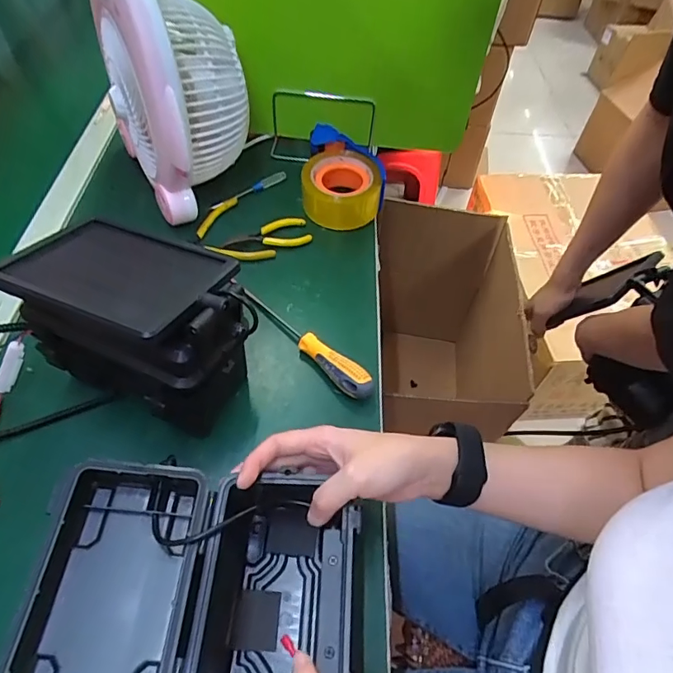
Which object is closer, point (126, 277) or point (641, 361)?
point (126, 277)

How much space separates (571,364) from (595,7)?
148.6 cm

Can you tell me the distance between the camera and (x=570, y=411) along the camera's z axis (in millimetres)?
1194

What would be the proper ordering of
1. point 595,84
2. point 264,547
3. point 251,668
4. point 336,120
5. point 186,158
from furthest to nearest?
point 595,84, point 336,120, point 186,158, point 264,547, point 251,668

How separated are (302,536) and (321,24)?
2.080 feet

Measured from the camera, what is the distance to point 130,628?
327 millimetres

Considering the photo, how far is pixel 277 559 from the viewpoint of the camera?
397mm

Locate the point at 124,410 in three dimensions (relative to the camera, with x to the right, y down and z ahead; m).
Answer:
(-0.211, 0.073, 0.476)

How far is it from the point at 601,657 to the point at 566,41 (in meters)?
2.124

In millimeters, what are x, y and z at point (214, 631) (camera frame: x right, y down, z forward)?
(-91, 220, 357)

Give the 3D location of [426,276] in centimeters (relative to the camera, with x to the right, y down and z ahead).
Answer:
(22.8, -15.1, 120.9)

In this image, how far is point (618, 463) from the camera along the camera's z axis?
1.258 ft

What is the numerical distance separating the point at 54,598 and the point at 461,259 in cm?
102.0

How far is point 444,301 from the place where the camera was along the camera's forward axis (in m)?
1.264

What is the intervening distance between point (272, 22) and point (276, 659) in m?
0.785

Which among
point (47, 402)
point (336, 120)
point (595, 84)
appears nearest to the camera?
point (47, 402)

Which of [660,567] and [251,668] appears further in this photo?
[251,668]

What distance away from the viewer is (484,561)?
1.796 feet

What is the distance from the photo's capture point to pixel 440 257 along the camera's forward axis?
3.771 feet

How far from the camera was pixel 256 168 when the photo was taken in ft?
2.277

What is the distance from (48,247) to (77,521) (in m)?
0.224

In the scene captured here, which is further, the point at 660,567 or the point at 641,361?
the point at 641,361

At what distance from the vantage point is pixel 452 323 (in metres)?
1.315
